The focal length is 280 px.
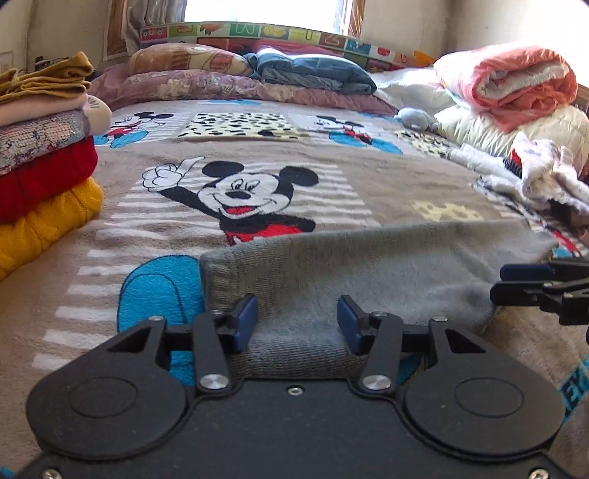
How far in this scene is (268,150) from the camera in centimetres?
46.1

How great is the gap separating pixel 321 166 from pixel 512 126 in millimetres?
814

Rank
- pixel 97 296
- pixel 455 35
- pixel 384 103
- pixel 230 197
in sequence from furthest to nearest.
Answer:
pixel 455 35, pixel 384 103, pixel 230 197, pixel 97 296

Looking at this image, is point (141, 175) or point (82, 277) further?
point (141, 175)

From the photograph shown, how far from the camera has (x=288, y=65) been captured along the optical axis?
3.336ft

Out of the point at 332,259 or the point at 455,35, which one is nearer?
the point at 332,259

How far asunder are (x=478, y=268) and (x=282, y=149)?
1.203 ft

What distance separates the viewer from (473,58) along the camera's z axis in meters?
0.719

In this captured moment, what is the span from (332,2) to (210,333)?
1984 mm

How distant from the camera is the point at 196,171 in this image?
36.3 cm

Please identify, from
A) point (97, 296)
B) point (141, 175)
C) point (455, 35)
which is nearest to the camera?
point (97, 296)

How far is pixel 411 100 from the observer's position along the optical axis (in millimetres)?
1127

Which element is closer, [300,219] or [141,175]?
[300,219]

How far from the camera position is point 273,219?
27.7cm

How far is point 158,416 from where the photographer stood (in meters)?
0.044

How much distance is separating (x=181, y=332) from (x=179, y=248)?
146 millimetres

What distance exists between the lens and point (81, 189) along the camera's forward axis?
22.1cm

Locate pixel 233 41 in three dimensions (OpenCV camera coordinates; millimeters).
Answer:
(-345, -1095, 1219)

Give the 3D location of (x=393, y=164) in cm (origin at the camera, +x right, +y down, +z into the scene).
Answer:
(18.8, -14.2, 49.2)

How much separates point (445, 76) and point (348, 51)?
26.81 inches

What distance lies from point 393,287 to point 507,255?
20.4cm

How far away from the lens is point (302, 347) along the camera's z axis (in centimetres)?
12.9

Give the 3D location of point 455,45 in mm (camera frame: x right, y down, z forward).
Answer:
(1145, -1377, 1350)
